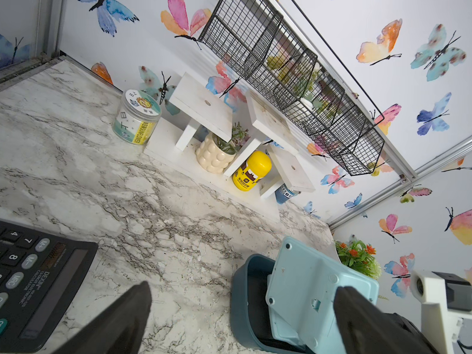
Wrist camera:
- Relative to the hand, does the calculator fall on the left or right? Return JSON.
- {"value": "left"}
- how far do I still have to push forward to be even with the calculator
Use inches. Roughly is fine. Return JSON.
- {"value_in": 4}
